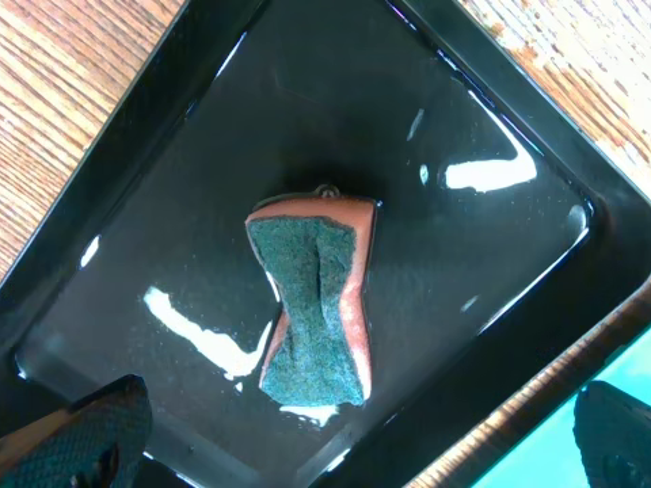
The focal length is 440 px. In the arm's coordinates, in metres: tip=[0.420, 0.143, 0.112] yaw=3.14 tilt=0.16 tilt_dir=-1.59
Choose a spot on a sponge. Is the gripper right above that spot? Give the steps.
Sponge: at (312, 305)
Going straight down, the gripper lands at: (361, 269)
Offset right in the picture ~ -0.019 m
Offset up in the picture ~ -0.015 m
Picture right, in the arm's axes = (cos(yaw), sin(yaw)) = (cos(3.14), sin(3.14)) = (-1.000, 0.002)
Picture up, in the arm's axes = (-sin(yaw), cos(yaw)) = (-0.002, -1.000)
Move = offset right * picture right + offset up * picture up = -0.019 * (-1.000, 0.002) + (-0.015) * (-0.002, -1.000) = (0.019, 0.015) m
Target = tip + move = (0.420, 0.143) + (0.019, 0.015) = (0.439, 0.158) m
Distance to move = sqrt(0.019**2 + 0.015**2) = 0.024 m
Lined up (within 0.02 m)? 0.024 >= 0.02, so no
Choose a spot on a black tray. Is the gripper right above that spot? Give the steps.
Black tray: at (132, 204)
Going straight down, the gripper lands at: (361, 269)
Offset right in the picture ~ -0.103 m
Offset up in the picture ~ 0.020 m
Picture right, in the arm's axes = (cos(yaw), sin(yaw)) = (cos(3.14), sin(3.14)) = (-1.000, 0.002)
Picture up, in the arm's axes = (-sin(yaw), cos(yaw)) = (-0.002, -1.000)
Move = offset right * picture right + offset up * picture up = -0.103 * (-1.000, 0.002) + 0.020 * (-0.002, -1.000) = (0.103, -0.020) m
Target = tip + move = (0.420, 0.143) + (0.103, -0.020) = (0.523, 0.123) m
Distance to move = sqrt(0.103**2 + (-0.020)**2) = 0.105 m
Lined up (within 0.02 m)? 0.105 >= 0.02, so no
